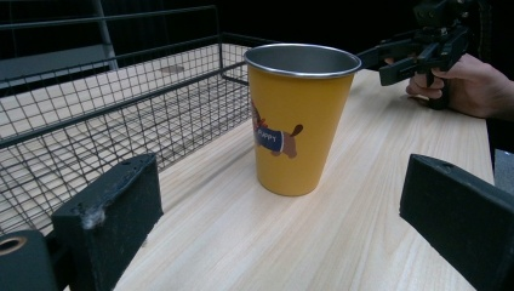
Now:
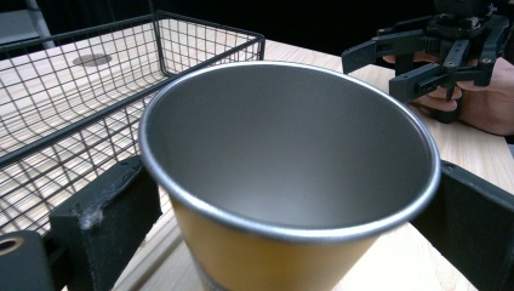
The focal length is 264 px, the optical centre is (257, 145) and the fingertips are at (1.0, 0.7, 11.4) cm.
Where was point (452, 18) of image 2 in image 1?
[431, 29]
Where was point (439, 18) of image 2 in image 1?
[422, 30]
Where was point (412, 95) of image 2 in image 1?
[395, 78]
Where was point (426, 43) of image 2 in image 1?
[414, 47]
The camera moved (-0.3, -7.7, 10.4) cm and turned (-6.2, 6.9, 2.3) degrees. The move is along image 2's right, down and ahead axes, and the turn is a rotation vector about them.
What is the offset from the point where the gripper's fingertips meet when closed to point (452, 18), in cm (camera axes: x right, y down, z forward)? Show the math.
In image 1: (431, 29)
Lens distortion: small
Without the rotation = (431, 29) rotated by (6.2, -6.9, -2.3) degrees = (391, -4)
Shift in x = 391 - 452 = -61 px
Pixels from centre = 391 - 257 = 134 px
Depth = (focal length * move right - pixels from centre * move ahead) / shift = (264 * (-0.3) - 134 * 10.4) / (-61) = (-79.2 - 1393.6) / (-61) = -1472.8 / (-61) = 24.1 cm
Right of the camera: about 18.1 cm
Down from the camera: about -11.7 cm
From the fingertips = (right, down, depth) - fingertips = (18.1, -11.7, 24.1) - (1.0, 0.7, 11.4) = (17.1, -12.4, 12.7) cm
Between the fingers? no
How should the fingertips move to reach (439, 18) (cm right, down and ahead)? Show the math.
In image 1: (422, 30)
Lens distortion: small
Without the rotation = (422, 30) rotated by (6.2, -6.9, -2.3) degrees = (383, -3)
Shift in x = 383 - 439 = -56 px
Pixels from centre = 383 - 257 = 126 px
Depth = (focal length * move right - pixels from centre * move ahead) / shift = (264 * (-0.3) - 126 * 10.4) / (-56) = (-79.2 - 1310.4) / (-56) = -1389.6 / (-56) = 24.8 cm
Right of the camera: about 17.3 cm
Down from the camera: about -12.1 cm
From the fingertips = (right, down, depth) - fingertips = (17.3, -12.1, 24.8) - (1.0, 0.7, 11.4) = (16.3, -12.8, 13.4) cm
Between the fingers? no
